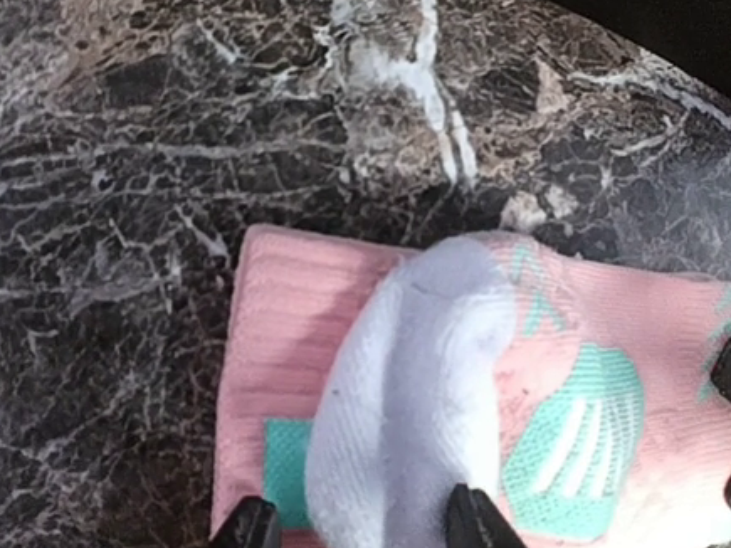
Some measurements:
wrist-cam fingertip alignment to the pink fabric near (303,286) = Left 1.0 cm; up 3.2 cm.
